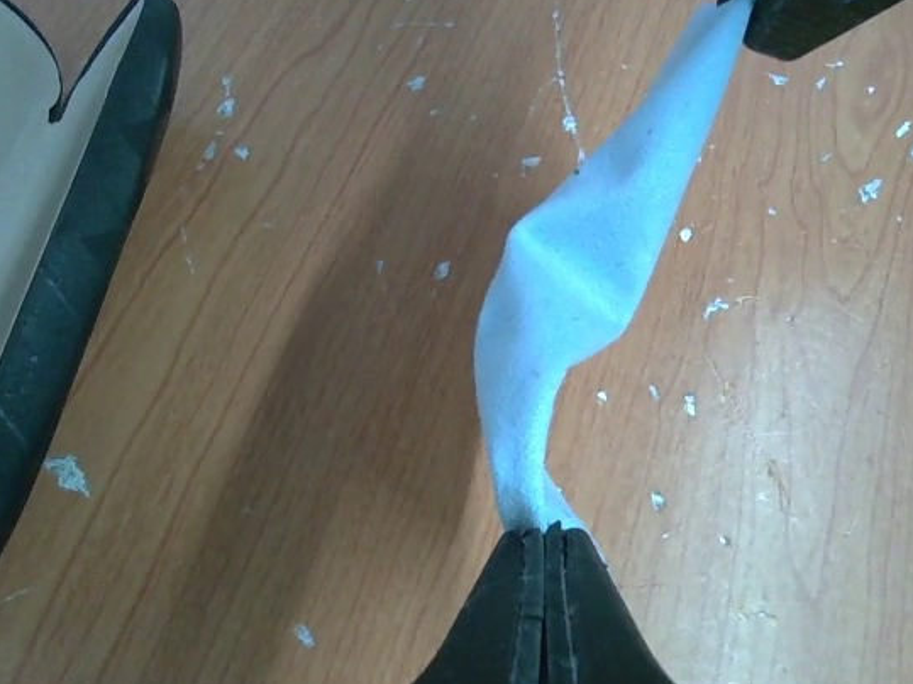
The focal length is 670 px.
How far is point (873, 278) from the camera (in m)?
0.223
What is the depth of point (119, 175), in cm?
14.0
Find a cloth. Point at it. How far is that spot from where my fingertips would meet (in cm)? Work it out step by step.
Where the fingertips would meet: at (542, 573), depth ≈ 9.5 cm
Cloth: at (581, 253), depth ≈ 11.7 cm
Ahead = object depth - fingertip depth = 11.7 - 9.5 = 2.2 cm
Right of the fingertips ≈ 0.7 cm
Down from the fingertips ≈ -4.8 cm
Total distance = √(ahead² + right² + down²) = √(2.2² + 0.7² + (-4.8)²) = 5.3 cm
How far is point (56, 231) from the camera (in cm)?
13.1
